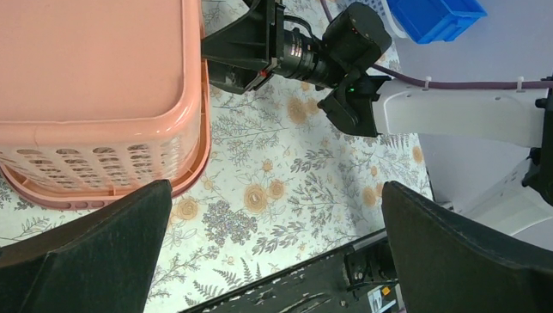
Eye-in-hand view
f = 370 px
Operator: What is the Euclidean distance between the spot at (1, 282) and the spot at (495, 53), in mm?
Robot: 898 mm
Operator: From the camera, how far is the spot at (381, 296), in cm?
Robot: 66.2 cm
